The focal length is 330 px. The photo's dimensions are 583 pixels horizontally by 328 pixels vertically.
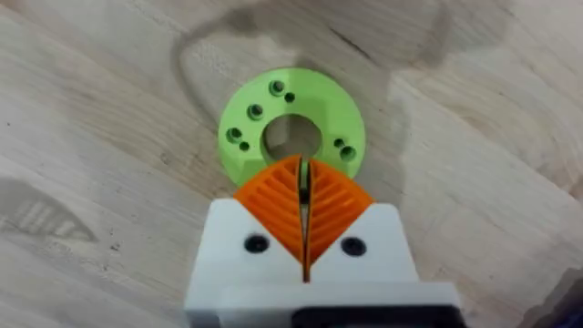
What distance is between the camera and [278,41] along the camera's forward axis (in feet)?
0.69

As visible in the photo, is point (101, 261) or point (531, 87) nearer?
point (531, 87)

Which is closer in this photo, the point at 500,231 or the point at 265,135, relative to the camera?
the point at 265,135

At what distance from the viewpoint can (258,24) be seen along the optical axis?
206 mm

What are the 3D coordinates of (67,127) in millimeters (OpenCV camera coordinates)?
(-152, -22, 222)

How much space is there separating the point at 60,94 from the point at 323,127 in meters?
0.17

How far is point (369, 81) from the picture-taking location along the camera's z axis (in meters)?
0.22

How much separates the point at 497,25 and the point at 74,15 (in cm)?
26.2

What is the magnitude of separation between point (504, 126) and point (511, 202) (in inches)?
2.33

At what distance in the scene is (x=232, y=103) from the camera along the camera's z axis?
0.20m

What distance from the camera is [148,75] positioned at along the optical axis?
0.21 meters

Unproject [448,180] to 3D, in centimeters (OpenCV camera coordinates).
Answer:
(11.0, 1.5, 23.9)

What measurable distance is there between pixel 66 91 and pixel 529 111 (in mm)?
307

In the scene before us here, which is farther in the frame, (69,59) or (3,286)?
(3,286)

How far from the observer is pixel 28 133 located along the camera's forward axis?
0.22 metres

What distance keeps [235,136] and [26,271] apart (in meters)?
0.20

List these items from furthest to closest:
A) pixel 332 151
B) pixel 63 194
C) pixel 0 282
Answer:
pixel 0 282, pixel 63 194, pixel 332 151

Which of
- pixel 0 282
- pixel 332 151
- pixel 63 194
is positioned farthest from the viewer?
pixel 0 282

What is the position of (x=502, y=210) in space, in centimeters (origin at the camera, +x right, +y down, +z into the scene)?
(15.3, 3.8, 24.6)

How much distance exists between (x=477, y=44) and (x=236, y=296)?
208 millimetres

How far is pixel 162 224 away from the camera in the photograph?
24.3 cm

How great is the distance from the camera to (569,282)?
0.27 metres

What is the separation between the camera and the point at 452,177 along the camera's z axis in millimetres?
238
